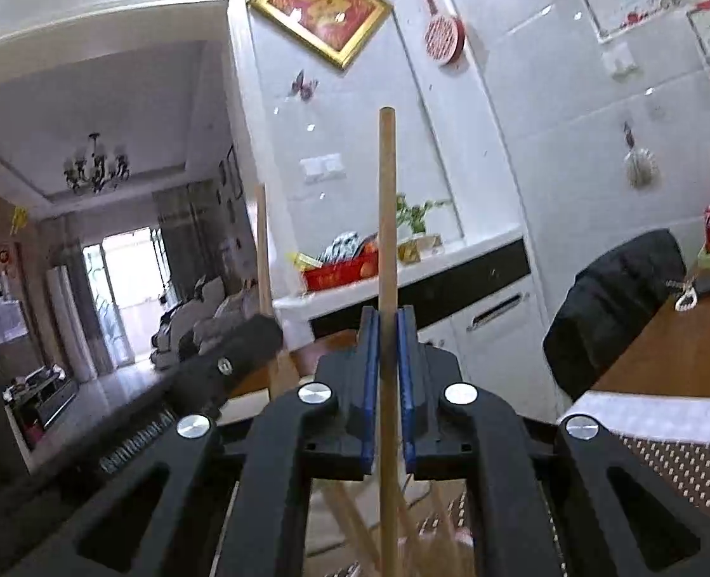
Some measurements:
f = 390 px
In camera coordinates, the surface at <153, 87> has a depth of 2.687m.
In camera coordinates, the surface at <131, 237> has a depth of 4.962m.
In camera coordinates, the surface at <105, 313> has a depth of 4.781m.
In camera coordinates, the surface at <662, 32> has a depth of 0.645m.
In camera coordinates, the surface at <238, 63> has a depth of 1.223m.
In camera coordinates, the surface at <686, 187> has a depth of 0.777m.
